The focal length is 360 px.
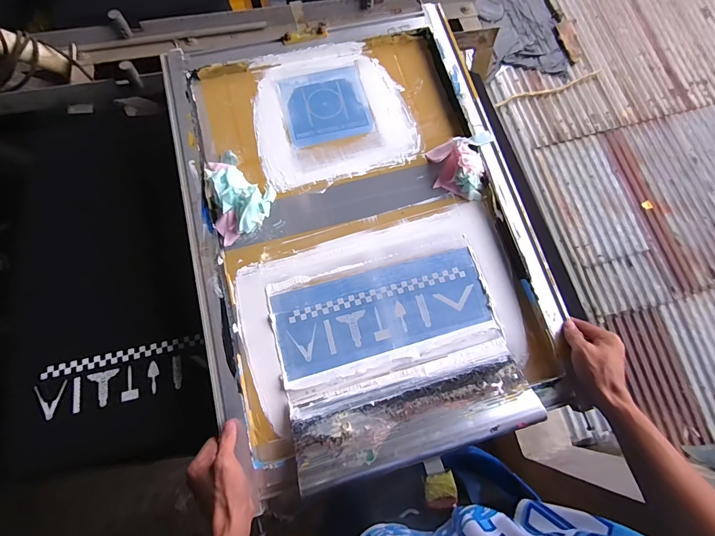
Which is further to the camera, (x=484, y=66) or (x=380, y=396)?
(x=484, y=66)

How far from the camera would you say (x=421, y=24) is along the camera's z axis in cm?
69.6

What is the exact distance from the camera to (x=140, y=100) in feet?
2.85

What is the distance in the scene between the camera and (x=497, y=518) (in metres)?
0.37

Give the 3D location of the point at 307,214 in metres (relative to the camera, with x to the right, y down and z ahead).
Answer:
(-0.085, -0.091, 0.619)

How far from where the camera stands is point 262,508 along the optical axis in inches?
19.48

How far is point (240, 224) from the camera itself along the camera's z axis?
1.913 ft

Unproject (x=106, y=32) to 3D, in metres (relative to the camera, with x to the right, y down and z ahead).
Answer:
(-0.558, -0.523, 0.804)

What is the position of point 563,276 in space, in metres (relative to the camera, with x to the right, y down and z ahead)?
(0.369, 0.014, 0.645)

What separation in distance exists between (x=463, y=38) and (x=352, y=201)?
56.2 cm

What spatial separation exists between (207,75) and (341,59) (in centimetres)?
25.2

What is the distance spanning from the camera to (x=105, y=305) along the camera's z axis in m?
0.66

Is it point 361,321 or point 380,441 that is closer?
point 380,441

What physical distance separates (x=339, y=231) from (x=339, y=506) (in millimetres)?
595

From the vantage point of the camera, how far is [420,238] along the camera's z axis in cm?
60.6

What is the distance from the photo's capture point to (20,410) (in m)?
0.58

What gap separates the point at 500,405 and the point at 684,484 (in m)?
0.21

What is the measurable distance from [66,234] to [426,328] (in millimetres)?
706

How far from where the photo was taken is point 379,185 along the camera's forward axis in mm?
635

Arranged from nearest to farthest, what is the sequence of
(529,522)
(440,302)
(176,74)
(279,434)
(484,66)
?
(529,522)
(279,434)
(440,302)
(176,74)
(484,66)

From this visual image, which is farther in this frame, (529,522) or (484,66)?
(484,66)

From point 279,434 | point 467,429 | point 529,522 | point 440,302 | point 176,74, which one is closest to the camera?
point 529,522

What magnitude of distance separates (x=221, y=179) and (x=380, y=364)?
0.39 meters
